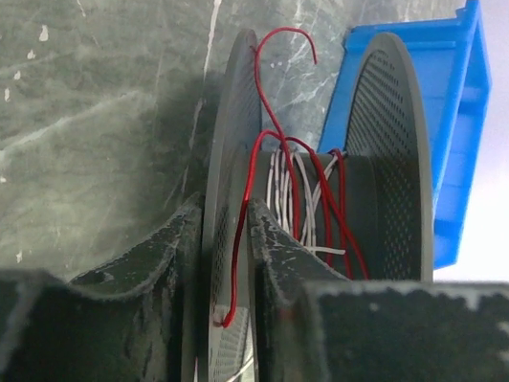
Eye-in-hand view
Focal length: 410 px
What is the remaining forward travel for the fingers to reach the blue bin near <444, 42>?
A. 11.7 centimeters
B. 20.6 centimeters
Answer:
B
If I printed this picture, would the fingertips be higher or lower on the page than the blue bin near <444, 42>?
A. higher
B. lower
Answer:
B
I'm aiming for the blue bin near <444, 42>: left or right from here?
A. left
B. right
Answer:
B
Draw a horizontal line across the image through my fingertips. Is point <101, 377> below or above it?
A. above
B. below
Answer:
B
